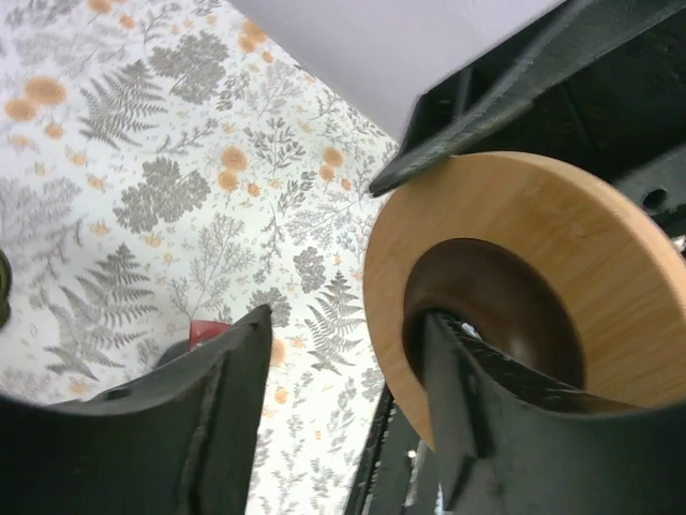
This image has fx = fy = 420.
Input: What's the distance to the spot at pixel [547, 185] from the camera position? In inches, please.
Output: 3.8 in
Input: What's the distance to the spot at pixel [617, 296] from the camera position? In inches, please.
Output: 3.6 in
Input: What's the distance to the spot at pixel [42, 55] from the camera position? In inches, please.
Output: 20.7 in
